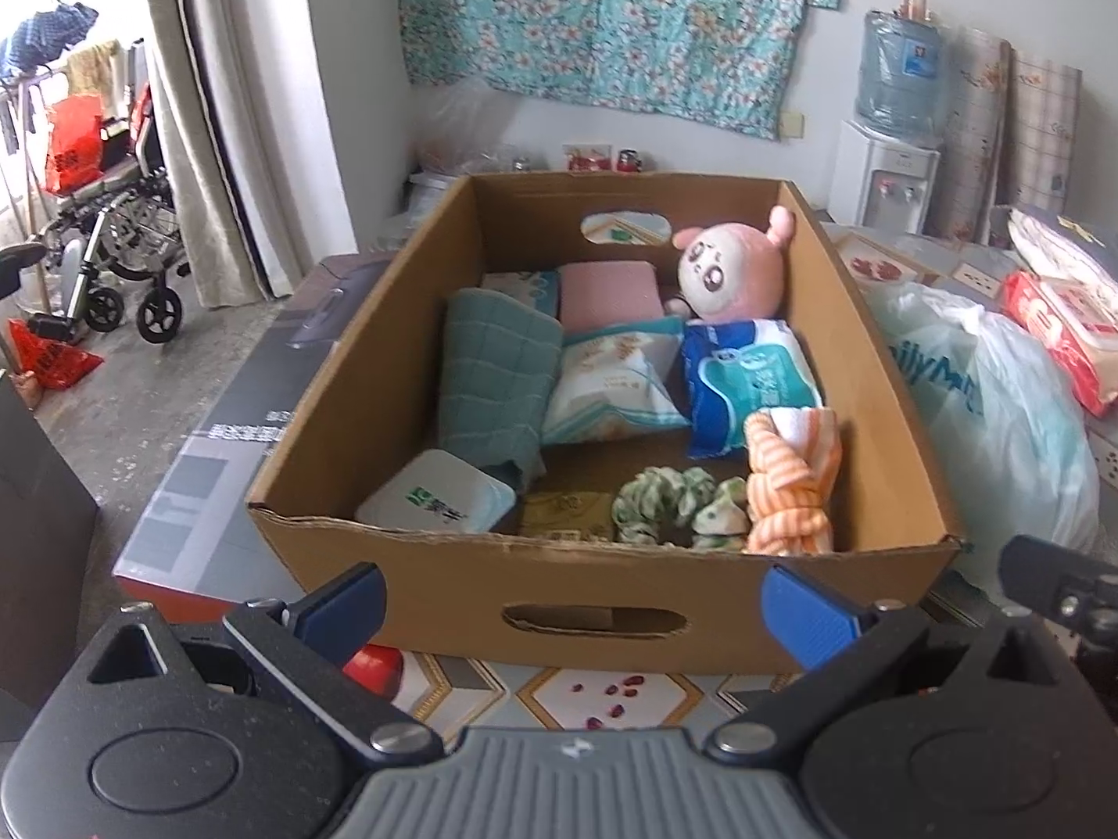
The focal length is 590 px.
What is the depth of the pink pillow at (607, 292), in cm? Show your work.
True span ≈ 8.1 cm
Edge pixels: (560, 301), (656, 283)
Span in the image = √((656 − 560)² + (301 − 283)²) = 98 px
Distance = focal length × true span / span in the image = 590 × 8.1 / 98 = 48.8 cm
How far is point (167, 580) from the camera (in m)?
0.361
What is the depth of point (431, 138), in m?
1.729
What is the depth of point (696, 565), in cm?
20.2
